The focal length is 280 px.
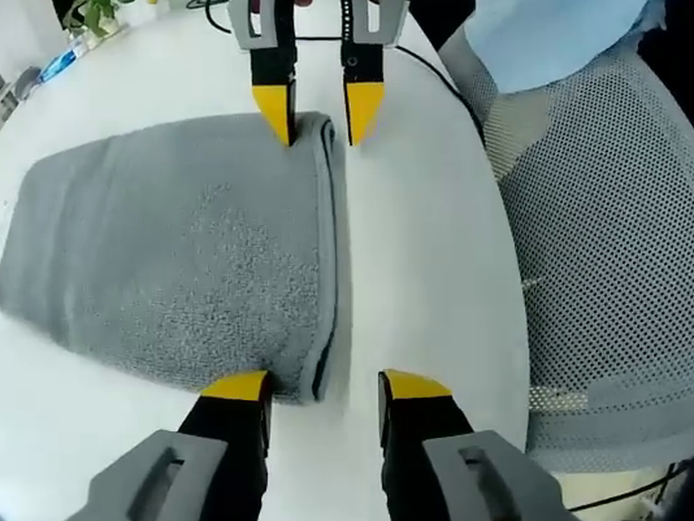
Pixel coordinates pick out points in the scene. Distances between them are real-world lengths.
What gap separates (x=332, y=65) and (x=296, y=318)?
234mm

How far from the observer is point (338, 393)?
5.00 inches

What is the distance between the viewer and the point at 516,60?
16.9 centimetres

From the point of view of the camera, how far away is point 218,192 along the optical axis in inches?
6.10

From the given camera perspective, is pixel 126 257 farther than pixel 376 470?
Yes

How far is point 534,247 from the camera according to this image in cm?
17.3

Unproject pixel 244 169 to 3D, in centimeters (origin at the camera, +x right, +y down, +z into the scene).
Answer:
(-6.5, -5.8, 16.2)

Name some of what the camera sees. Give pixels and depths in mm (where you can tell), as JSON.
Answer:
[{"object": "black cable", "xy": [209, 4]}, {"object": "grey mesh chair", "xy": [621, 270]}, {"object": "white tabletop", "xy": [439, 257], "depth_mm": 156}]

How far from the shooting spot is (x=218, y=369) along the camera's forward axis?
121 millimetres

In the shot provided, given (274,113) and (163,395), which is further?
(274,113)

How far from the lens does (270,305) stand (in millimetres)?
135

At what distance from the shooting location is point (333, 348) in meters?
0.134

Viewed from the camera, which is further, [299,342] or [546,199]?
[546,199]

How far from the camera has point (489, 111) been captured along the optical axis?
0.209 m

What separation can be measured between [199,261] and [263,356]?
0.064 m

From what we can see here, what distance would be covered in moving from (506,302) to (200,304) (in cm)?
17.8

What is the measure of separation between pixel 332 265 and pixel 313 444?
9.5 cm

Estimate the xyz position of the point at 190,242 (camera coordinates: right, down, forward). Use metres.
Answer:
(-0.091, -0.010, 0.142)
